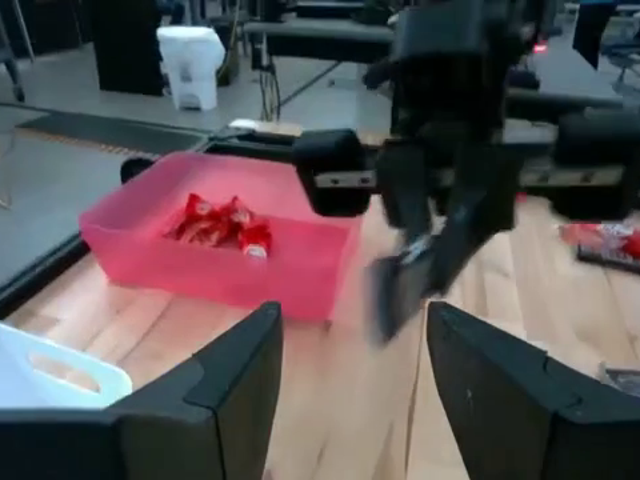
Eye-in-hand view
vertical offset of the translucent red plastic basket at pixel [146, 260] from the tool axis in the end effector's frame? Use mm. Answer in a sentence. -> In the end effector's frame, the vertical correction needed to align with the translucent red plastic basket at pixel [146, 260] is 92 mm down.
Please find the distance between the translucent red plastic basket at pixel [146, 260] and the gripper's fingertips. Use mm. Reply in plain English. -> Straight-line range from the fingertips to the translucent red plastic basket: 327 mm.
